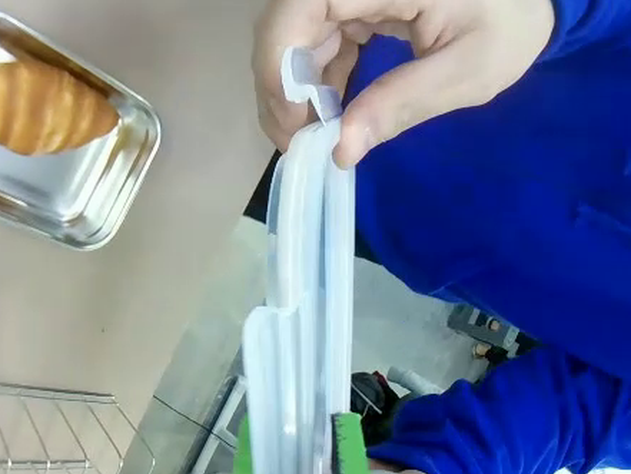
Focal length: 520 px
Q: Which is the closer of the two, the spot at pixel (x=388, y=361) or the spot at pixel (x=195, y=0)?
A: the spot at pixel (x=195, y=0)
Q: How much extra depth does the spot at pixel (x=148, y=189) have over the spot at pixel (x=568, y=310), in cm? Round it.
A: 6 centimetres
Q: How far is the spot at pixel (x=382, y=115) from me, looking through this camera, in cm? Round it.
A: 17 centimetres
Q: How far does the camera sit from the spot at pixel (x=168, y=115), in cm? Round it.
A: 46 centimetres
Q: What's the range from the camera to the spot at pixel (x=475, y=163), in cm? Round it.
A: 44 centimetres
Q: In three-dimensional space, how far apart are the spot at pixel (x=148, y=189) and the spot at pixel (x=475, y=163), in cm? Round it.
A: 30 centimetres
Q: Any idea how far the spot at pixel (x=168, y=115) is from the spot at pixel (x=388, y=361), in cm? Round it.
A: 270 centimetres
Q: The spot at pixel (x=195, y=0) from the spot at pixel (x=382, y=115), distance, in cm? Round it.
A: 34 centimetres
